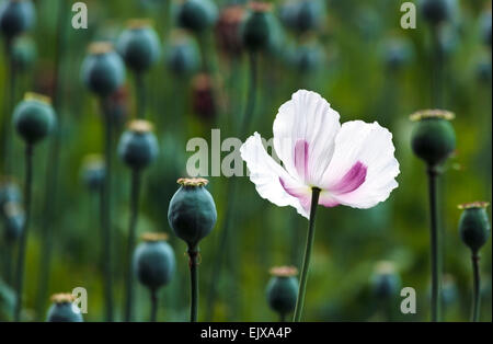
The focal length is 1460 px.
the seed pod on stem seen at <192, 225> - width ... 0.030 m.
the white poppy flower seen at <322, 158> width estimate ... 0.105 m.
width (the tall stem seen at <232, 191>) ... 0.007 m.
